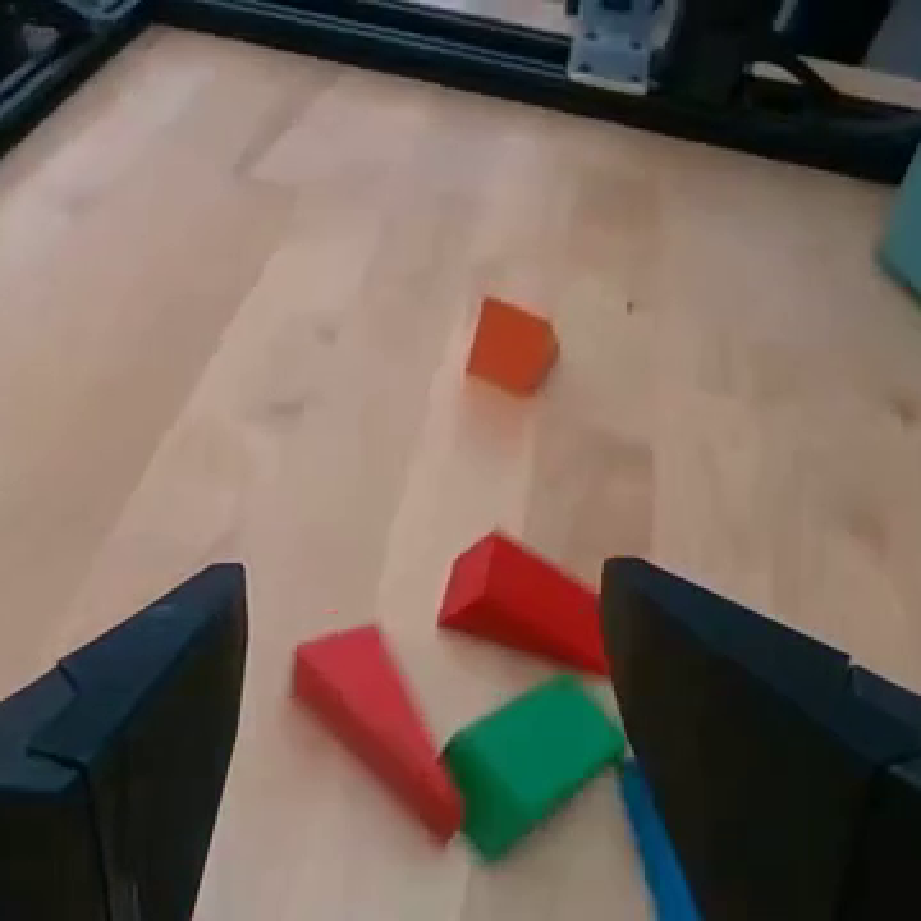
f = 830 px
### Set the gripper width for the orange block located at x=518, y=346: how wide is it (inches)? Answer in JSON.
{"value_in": 1.4}

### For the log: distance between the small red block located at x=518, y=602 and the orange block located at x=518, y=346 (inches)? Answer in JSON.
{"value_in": 4.8}

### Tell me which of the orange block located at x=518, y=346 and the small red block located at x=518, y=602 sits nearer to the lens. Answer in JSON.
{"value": "small red block"}

